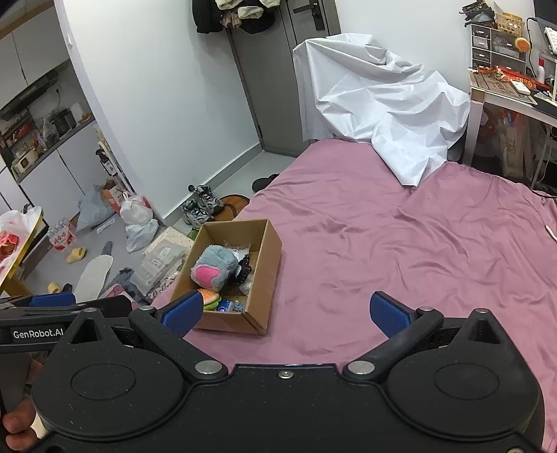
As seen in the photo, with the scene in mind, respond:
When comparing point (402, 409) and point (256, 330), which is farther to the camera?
point (256, 330)

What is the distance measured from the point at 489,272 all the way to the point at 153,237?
149.4cm

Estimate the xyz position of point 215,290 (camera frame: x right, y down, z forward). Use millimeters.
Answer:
(-121, 106, 430)

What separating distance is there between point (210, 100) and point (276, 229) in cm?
118.1

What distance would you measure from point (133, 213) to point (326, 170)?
1.100 metres

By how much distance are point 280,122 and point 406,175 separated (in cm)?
116.1

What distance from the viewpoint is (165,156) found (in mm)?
1283

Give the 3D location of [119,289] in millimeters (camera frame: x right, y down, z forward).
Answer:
(-813, 291, 1061)

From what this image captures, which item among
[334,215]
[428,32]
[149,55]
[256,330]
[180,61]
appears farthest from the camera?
[180,61]

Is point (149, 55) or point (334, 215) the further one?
point (149, 55)

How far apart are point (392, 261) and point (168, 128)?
129.9cm

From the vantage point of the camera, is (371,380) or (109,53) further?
(109,53)

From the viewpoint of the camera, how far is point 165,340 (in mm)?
65

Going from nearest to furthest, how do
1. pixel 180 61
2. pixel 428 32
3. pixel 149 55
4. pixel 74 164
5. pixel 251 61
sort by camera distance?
1. pixel 428 32
2. pixel 149 55
3. pixel 180 61
4. pixel 251 61
5. pixel 74 164

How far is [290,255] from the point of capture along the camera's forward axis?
1.676 ft

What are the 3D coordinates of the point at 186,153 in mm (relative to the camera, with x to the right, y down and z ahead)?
(-572, -435, 1377)

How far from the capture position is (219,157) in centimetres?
156.9

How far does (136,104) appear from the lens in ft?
3.406

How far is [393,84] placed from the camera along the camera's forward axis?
0.750 metres

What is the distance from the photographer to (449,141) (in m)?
0.644

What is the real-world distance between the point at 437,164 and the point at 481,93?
0.759 feet

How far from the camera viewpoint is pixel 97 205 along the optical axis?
1625 millimetres

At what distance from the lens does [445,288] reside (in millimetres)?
356
